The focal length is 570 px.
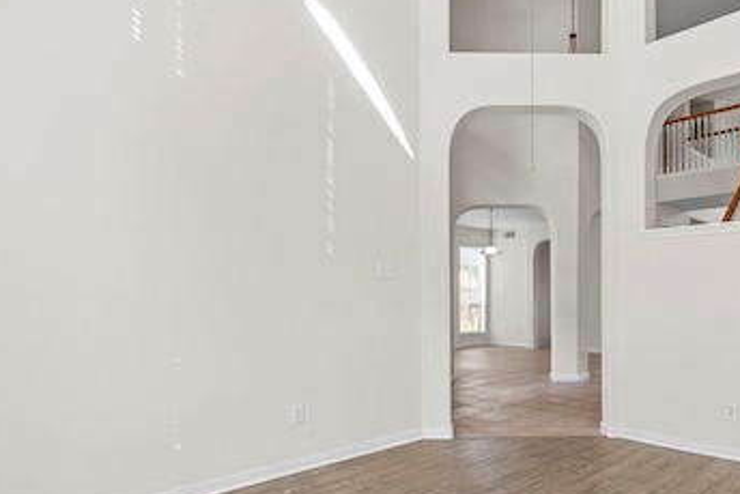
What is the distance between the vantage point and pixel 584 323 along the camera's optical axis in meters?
7.82

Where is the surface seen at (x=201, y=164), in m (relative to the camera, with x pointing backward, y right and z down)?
(-3.55, -0.94, -0.46)

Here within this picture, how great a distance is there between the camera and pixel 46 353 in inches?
118

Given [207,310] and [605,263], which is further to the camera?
[605,263]

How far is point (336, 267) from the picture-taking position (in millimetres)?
4120

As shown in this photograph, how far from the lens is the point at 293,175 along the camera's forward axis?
155 inches

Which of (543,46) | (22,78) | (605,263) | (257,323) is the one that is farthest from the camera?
(543,46)

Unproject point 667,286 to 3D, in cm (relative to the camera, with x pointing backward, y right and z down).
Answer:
(-405, 231, 31)

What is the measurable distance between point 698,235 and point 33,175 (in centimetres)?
410

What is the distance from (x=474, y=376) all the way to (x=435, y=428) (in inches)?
142

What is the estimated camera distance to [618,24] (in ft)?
15.0

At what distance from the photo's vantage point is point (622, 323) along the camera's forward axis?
14.2 feet

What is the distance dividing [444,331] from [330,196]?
144cm

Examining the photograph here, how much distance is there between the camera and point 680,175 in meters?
7.67

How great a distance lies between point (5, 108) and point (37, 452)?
163 cm

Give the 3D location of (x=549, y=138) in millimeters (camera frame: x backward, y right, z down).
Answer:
(-7526, 2472, -1451)

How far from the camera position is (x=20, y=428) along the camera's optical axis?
2.90 m

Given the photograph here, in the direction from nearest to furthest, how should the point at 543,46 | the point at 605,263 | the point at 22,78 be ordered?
the point at 22,78 → the point at 605,263 → the point at 543,46

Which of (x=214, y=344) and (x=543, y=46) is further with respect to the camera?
(x=543, y=46)

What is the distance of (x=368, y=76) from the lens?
4416mm

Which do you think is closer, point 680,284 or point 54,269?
point 54,269

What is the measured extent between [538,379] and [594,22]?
5.16m

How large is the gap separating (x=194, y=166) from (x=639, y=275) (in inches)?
129
